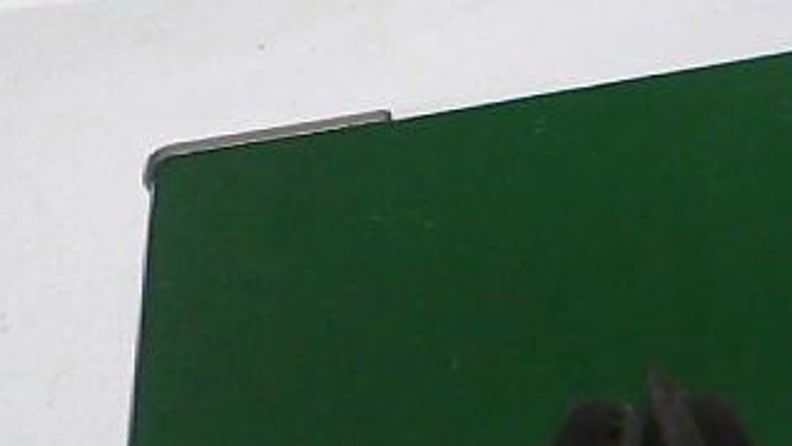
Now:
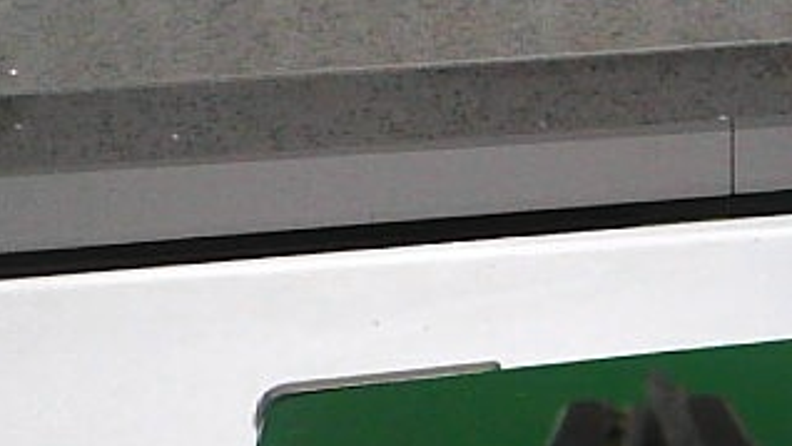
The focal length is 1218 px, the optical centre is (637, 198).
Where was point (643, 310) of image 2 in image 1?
[538, 19]
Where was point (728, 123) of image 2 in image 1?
out of view
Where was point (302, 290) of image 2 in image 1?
[178, 13]
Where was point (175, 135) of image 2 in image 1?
out of view
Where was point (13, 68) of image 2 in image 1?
out of view
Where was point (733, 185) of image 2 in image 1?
out of view
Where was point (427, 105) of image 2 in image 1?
out of view
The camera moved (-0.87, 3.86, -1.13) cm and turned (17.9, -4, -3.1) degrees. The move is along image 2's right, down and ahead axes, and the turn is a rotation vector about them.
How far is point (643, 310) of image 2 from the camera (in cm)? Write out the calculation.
Match in image 1: (538, 19)
Lens distortion: small
Without the rotation = (538, 19) rotated by (-17.9, 4, 3.1) degrees = (623, 400)
Disparity in y = 400 − 310 = 90 px
Pixels from centre = 400 − 198 = 202 px
Depth = (focal length × move down − pixels from centre × move ahead) / disparity = (1218 × 3.86 − 202 × (-1.13)) / 90 = (4701.48 − (-228.26)) / 90 = 4929.74 / 90 = 54.8 cm
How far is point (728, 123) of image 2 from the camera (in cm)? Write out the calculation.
Match in image 1: out of view, so can't triangulate
Depth ≈ 58.2 cm
